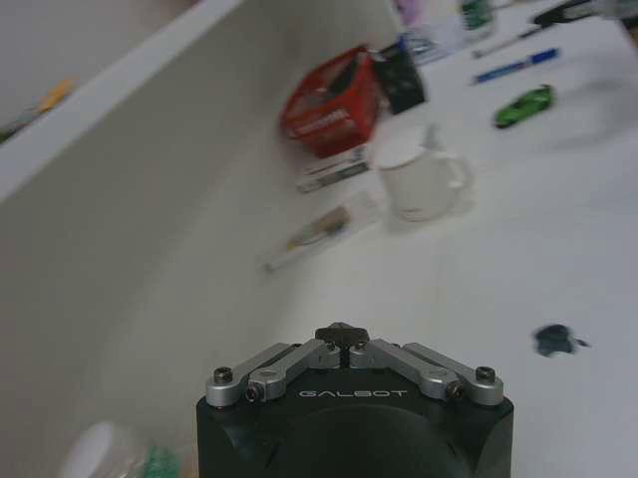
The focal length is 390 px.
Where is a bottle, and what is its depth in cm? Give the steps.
Position in the image: (479, 19)
Edge pixels: (463, 21), (493, 15)
Span in pixels = sqrt((493 - 463)**2 + (21 - 15)**2) = 31 px
Actual span ~ 5.9 cm
Distance = focal length * actual span / span in pixels = 390 * 5.9 / 31 = 74.2 cm
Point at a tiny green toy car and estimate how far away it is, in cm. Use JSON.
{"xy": [536, 100], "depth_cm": 54.9}
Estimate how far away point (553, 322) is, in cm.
33.5
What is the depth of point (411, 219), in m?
0.534
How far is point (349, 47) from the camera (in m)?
0.868
